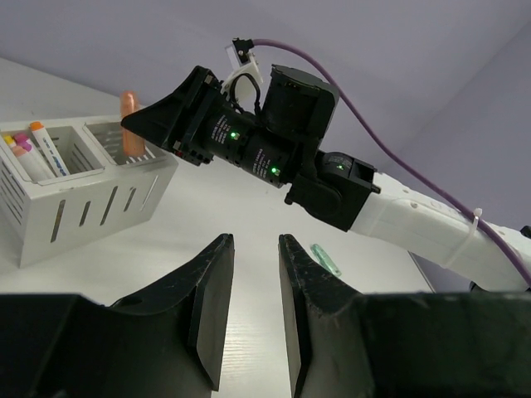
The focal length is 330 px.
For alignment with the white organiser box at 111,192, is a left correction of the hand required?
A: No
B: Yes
B
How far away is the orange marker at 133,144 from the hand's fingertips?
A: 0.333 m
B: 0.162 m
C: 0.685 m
A
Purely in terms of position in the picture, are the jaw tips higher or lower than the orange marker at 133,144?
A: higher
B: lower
B
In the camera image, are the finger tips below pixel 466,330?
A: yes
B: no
B
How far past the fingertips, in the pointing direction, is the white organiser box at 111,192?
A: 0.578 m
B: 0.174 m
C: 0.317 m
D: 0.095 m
B
